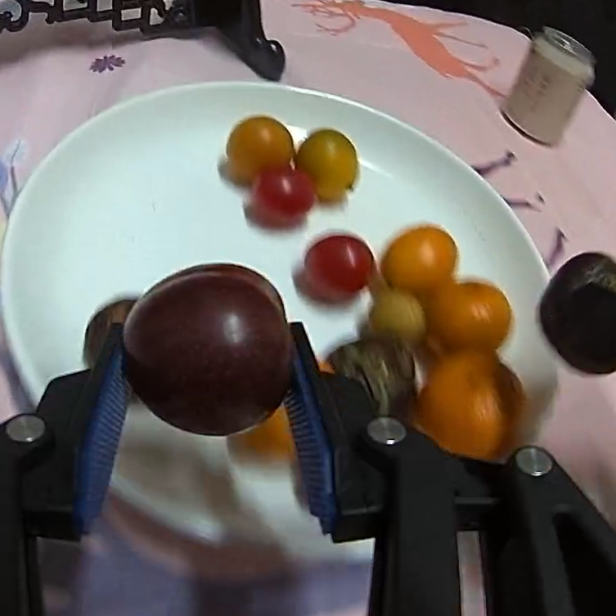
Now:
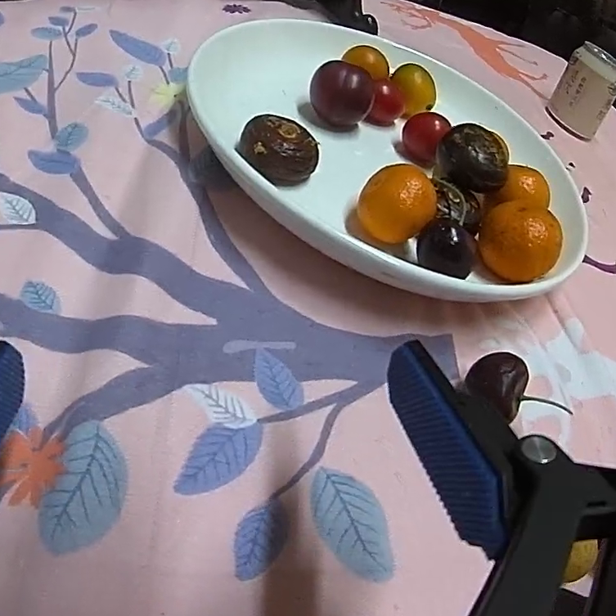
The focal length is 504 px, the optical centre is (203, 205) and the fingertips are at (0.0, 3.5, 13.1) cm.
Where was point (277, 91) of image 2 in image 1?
[144, 206]
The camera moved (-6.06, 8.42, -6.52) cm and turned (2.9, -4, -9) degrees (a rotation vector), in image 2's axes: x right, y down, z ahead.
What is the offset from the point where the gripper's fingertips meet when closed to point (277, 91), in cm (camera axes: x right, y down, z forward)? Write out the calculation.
In image 1: (144, 206)
Lens distortion: small
With the camera's turn undone = (144, 206) rotated by (-2.9, 4, 9) degrees = (178, 225)
Shift in y = 225 − 91 = 134 px
Pixels from centre = 225 − 205 = 20 px
Depth = (focal length × move down − pixels from centre × move ahead) ÷ shift = (504 × 8.42 − 20 × (-6.52)) ÷ 134 = (4243.68 − (-130.4)) ÷ 134 = 4374.08 ÷ 134 = 32.6 cm
Right of the camera ≈ 4.9 cm
Down from the camera ≈ -7.6 cm
From the fingertips = (right, down, depth) − fingertips = (4.9, -7.6, 32.6) − (0.0, 3.5, 13.1) = (4.9, -11.1, 19.5) cm
Between the fingers? no
